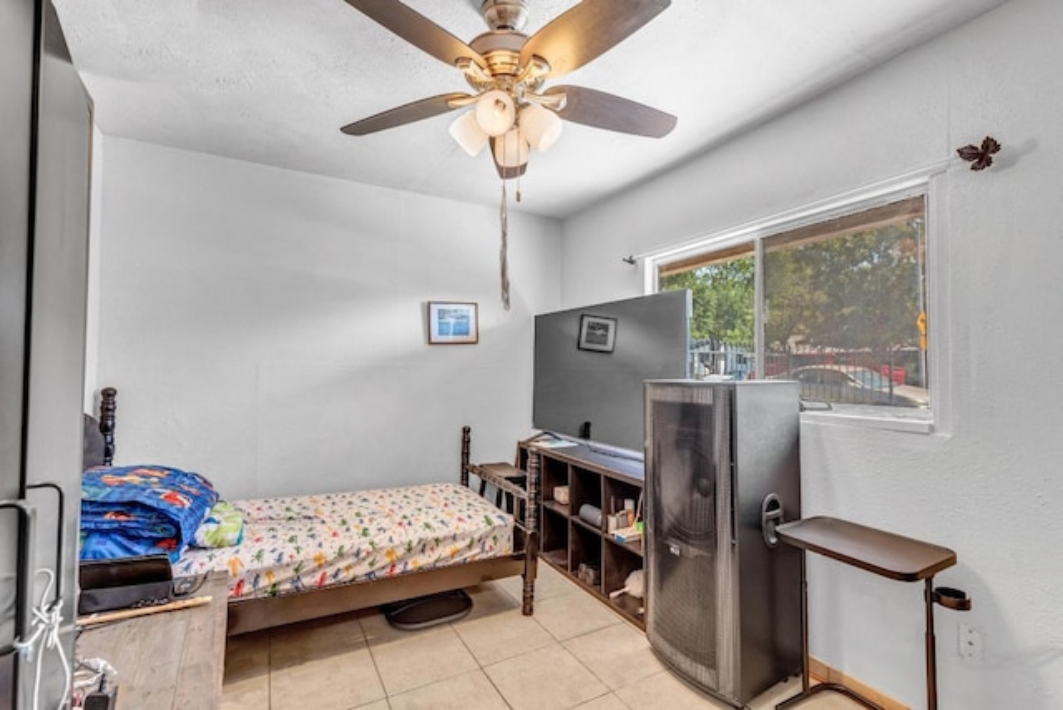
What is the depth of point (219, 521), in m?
2.19
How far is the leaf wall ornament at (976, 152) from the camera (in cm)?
171.2
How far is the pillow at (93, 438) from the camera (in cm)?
241.0
